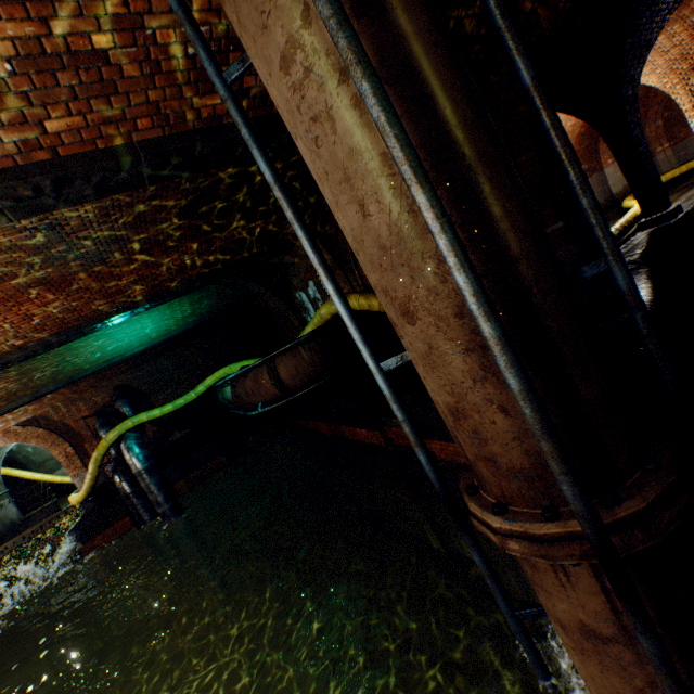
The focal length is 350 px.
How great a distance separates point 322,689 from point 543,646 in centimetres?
514

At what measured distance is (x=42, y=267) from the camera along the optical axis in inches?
204

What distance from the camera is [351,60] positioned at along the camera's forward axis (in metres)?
1.35

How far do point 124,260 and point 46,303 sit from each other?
1484 mm

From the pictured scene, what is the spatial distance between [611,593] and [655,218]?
376 inches

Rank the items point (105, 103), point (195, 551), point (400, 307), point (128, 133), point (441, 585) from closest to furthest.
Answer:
point (400, 307) < point (105, 103) < point (128, 133) < point (441, 585) < point (195, 551)

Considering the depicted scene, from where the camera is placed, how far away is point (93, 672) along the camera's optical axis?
1184 cm

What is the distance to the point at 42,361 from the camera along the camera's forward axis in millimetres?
9258

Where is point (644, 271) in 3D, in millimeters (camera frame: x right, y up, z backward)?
(5304, 1343, -6184)

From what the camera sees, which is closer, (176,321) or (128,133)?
(128,133)

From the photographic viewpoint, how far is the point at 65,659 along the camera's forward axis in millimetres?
12062

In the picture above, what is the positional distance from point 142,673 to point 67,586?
407 centimetres

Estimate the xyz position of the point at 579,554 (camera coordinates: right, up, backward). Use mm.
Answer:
(1161, -1036, -1731)

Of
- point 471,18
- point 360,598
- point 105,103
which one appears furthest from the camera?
point 360,598

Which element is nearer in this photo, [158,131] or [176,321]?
[158,131]

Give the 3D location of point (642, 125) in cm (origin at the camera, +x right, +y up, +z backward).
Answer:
(1553, 1165, -1823)

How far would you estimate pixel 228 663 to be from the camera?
33.7 feet

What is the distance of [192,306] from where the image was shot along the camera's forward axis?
38.3ft

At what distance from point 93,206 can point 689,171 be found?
83.4 ft

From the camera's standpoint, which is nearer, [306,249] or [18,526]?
[306,249]

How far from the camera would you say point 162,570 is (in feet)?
44.0

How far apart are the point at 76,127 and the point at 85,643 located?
672 inches

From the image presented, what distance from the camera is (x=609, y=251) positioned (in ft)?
6.28
